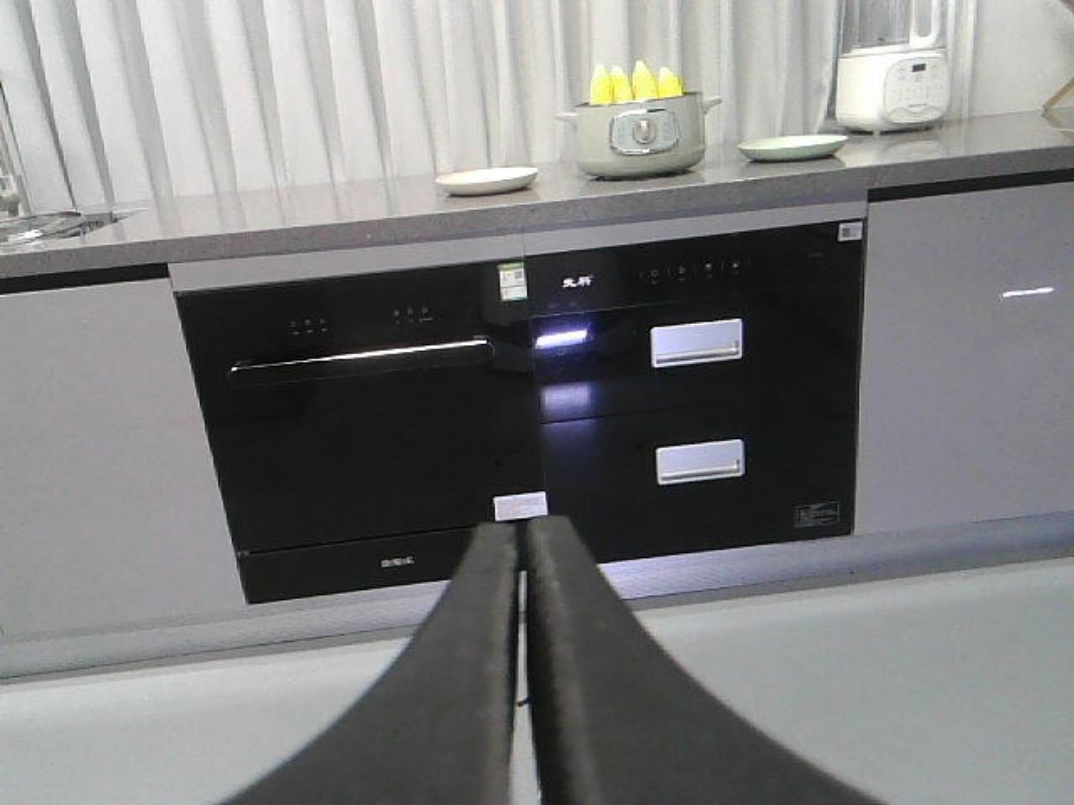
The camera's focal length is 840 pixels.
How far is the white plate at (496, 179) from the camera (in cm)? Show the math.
Real size ≈ 16.9 cm
Opposite edges: (440, 186), (534, 176)
Size in pixels = √((534 − 440)² + (186 − 176)²) = 95 px
Depth = focal length × real size / size in pixels = 840 × 16.9 / 95 = 149.4 cm
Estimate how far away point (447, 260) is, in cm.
140.2
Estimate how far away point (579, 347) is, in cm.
147.3
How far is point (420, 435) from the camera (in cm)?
150.1
